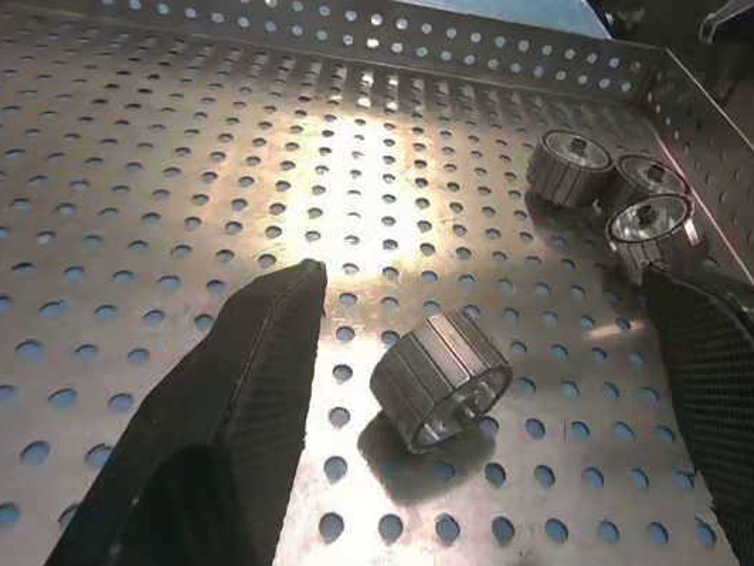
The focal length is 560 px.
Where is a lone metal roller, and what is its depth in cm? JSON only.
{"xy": [442, 380], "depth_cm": 14.3}
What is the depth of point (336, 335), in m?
0.182
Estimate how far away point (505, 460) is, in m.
0.159
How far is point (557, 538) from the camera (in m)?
0.147
